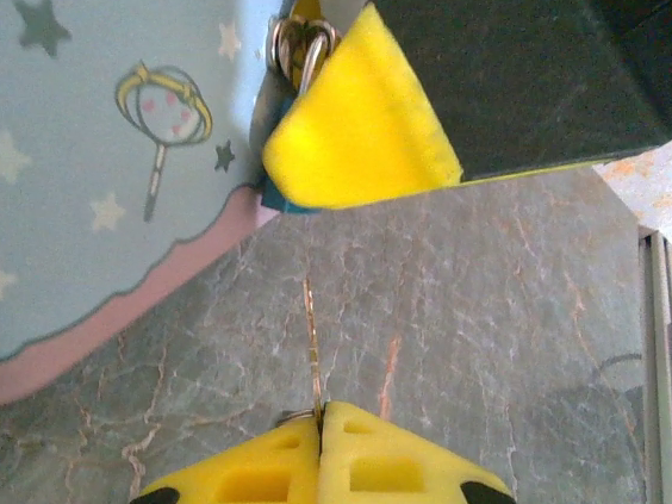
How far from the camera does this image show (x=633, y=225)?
0.612 m

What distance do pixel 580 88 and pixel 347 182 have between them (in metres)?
0.043

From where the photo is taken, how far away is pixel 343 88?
0.278ft

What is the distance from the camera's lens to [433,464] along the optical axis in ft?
0.224

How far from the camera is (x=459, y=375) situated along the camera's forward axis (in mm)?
250

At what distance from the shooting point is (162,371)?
0.157 meters

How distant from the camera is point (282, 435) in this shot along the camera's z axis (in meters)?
0.081

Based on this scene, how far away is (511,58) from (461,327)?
0.212m

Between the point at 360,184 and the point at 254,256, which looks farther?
the point at 254,256

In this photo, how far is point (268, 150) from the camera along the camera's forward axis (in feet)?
0.314

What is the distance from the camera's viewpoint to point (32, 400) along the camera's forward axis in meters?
0.130

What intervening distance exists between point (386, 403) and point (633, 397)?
255 millimetres

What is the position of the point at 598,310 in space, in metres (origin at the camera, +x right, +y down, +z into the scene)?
(0.223, 0.050, 0.406)

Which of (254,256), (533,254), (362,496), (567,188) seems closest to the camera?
(362,496)

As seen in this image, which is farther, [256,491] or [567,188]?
[567,188]

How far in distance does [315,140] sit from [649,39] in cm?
5.9

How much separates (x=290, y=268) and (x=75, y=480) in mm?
118

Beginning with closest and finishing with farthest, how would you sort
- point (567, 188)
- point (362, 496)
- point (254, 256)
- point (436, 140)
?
point (362, 496) < point (436, 140) < point (254, 256) < point (567, 188)

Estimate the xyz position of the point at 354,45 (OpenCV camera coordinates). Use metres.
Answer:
(0.003, -0.036, 0.081)

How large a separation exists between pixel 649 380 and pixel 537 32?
0.417 metres

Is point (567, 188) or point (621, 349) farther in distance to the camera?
point (567, 188)

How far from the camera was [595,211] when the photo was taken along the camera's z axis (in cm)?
54.7

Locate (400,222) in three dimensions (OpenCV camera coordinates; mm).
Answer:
(40, -18, 293)
